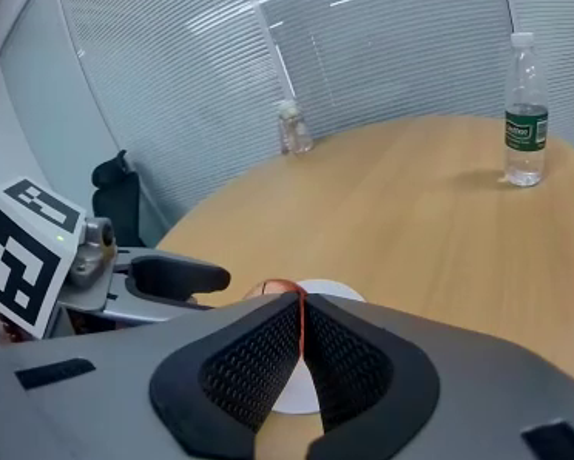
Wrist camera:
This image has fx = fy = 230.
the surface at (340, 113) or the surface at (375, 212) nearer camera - The surface at (375, 212).
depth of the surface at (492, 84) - 65.1 cm.
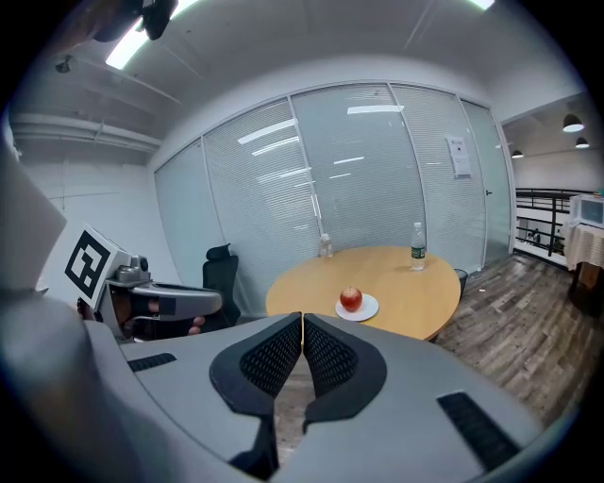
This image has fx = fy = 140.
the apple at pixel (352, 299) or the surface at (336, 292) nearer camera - The apple at pixel (352, 299).
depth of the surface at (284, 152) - 117.4 cm.
